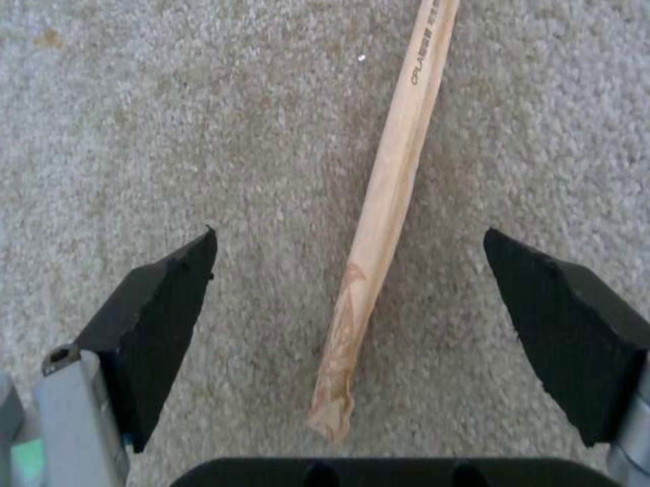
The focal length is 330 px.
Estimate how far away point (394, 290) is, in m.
0.135
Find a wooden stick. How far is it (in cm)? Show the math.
Position in the image: (418, 83)
Edge pixels: (361, 211), (402, 222)
Span in the image = sqrt((402 - 361)**2 + (222 - 211)**2) = 42 px
Real span ~ 1.6 cm
Distance = focal length * real span / span in the image = 330 * 1.6 / 42 = 12.6 cm
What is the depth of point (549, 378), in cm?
9.0
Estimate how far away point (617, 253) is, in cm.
12.5
